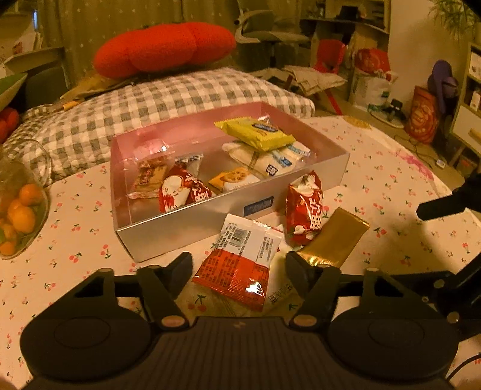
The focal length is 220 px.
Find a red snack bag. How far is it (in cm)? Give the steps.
Location: (304, 207)
Edge pixels: (285, 208), (322, 209)
Apparent size = sqrt((322 - 285)**2 + (209 - 208)**2) = 37 px
True size ~ 3.3 cm
Depth = focal length * true size / apparent size = 220 * 3.3 / 37 = 19.6 cm
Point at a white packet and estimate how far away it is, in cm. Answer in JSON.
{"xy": [280, 288], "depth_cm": 15.1}
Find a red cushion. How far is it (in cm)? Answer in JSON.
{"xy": [162, 48], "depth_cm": 34.8}
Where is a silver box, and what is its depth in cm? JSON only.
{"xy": [192, 225], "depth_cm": 18.8}
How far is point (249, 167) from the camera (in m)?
0.277
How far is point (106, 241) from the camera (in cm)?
20.6
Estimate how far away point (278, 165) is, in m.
0.249
